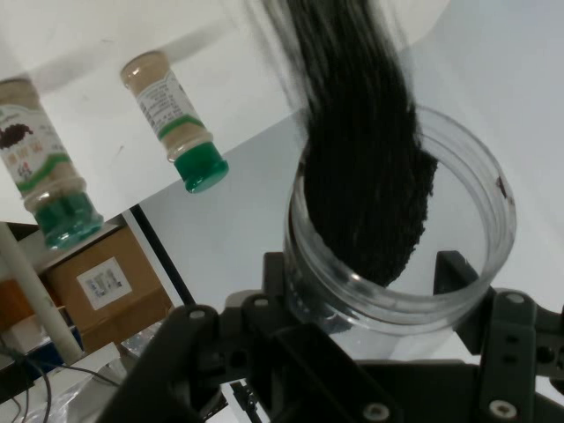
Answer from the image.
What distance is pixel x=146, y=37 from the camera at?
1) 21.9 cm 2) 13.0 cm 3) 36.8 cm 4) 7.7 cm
3) 36.8 cm
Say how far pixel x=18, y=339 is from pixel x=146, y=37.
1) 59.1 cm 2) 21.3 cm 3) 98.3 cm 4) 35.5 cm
3) 98.3 cm
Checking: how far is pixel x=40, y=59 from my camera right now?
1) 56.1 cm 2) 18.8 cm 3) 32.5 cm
3) 32.5 cm
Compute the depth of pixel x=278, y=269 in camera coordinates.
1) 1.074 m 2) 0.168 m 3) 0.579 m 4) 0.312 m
2) 0.168 m
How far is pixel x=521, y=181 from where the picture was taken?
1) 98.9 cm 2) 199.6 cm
1) 98.9 cm
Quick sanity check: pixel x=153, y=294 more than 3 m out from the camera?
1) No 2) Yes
1) No
